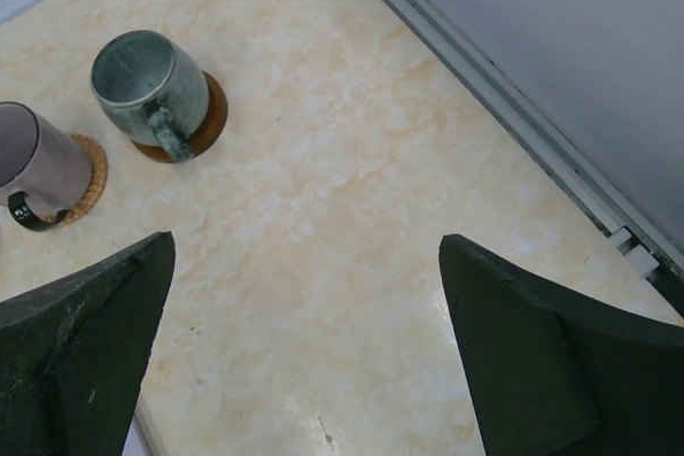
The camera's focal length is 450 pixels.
From the tips of the fingers, how far forward along the approach axis is the mauve cup at pixel <13, 160>?
a: 40.1cm b: 20.1cm
Answer: b
Left/right offset of the mauve cup at pixel <13, 160> with respect to the end effector?
a: 27.7cm left b: 27.7cm right
Answer: a
